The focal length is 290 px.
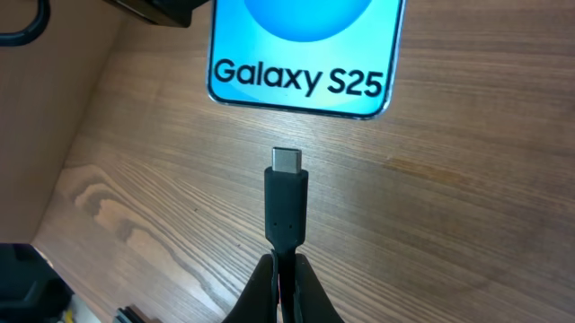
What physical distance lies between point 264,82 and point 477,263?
311 millimetres

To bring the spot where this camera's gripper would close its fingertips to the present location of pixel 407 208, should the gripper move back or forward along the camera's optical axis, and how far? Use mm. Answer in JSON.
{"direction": "forward", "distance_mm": 229}

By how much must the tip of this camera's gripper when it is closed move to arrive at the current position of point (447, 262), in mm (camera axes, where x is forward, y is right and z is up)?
(200, 167, -69)

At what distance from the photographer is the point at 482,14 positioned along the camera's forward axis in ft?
1.103

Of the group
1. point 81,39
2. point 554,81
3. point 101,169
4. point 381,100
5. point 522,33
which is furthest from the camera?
point 81,39

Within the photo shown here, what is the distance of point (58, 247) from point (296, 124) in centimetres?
61.6

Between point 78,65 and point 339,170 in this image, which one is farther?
point 78,65

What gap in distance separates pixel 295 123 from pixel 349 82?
13.94 inches

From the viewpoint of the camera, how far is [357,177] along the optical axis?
0.360 meters

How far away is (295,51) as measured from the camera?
0.069 meters

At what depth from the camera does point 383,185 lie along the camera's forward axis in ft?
1.126

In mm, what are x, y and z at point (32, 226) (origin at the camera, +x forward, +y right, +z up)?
(699, -610, -160)

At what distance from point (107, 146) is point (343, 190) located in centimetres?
54.8

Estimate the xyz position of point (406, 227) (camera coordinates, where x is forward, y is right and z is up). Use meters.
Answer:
(0.320, 0.134, -0.074)

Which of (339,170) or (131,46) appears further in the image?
(131,46)

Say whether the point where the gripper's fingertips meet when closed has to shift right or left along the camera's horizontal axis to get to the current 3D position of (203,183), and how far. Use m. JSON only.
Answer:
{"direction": "left", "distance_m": 0.133}

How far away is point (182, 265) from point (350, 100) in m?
0.465

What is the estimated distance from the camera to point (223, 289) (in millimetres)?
414

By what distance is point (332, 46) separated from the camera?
6.8 centimetres

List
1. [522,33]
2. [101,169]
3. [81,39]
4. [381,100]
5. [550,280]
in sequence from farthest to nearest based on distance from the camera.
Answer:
[81,39], [101,169], [522,33], [550,280], [381,100]

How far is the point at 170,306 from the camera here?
0.453 m

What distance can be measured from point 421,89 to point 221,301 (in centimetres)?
38.7

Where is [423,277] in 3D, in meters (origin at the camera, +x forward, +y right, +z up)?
(0.302, 0.145, -0.122)

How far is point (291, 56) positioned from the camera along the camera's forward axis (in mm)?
70

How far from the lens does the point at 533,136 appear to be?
0.939 ft

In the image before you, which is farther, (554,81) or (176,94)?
(176,94)

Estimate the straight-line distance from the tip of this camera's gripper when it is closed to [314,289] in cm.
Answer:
2.8
